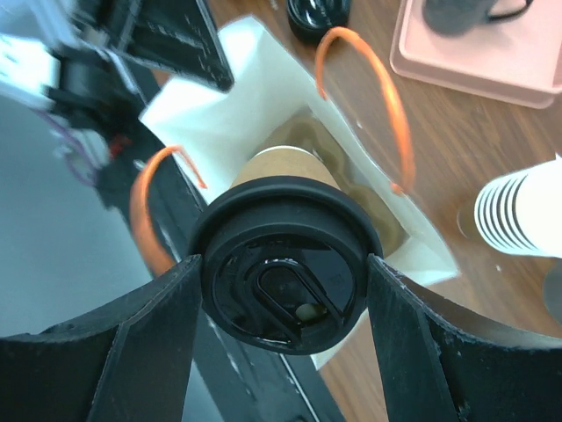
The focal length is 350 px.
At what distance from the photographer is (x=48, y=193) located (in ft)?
1.76

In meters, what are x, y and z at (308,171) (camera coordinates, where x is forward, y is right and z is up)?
(0.178, 0.011, 0.023)

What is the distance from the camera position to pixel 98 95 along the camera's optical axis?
1.364 ft

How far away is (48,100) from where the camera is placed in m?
0.39

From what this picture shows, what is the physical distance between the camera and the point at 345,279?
141 mm

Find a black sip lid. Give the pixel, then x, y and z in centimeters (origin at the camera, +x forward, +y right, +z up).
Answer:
[283,280], at (14.5, -0.2, -2.7)

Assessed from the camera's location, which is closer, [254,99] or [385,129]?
[254,99]

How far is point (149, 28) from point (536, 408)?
0.25 metres

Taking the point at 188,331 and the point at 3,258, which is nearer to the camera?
the point at 188,331

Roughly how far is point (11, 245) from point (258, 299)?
56.6 cm

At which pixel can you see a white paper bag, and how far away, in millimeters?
(230, 132), 315 millimeters

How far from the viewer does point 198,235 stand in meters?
0.14

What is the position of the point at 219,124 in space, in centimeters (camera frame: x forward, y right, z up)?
(29.9, -5.9, 8.0)

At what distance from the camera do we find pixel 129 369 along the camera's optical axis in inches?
2.77

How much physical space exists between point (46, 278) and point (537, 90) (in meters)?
0.75

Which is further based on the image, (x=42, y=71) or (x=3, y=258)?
(x=3, y=258)

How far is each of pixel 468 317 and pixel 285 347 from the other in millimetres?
91

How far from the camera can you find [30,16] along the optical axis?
566 mm

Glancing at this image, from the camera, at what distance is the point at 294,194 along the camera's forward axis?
141 mm
